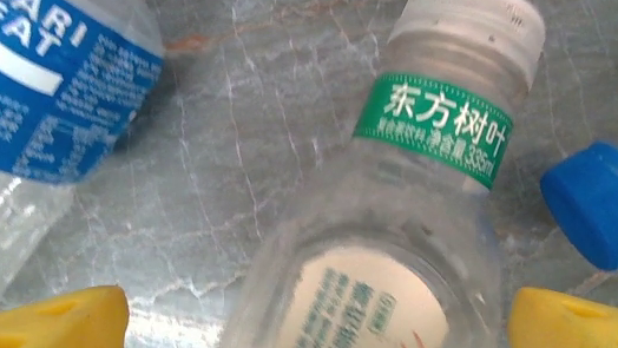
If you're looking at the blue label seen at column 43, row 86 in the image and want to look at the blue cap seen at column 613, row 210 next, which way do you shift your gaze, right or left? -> right
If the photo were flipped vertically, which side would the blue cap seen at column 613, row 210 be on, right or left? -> right
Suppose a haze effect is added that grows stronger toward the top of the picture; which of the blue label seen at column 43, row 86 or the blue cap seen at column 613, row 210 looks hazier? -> the blue label
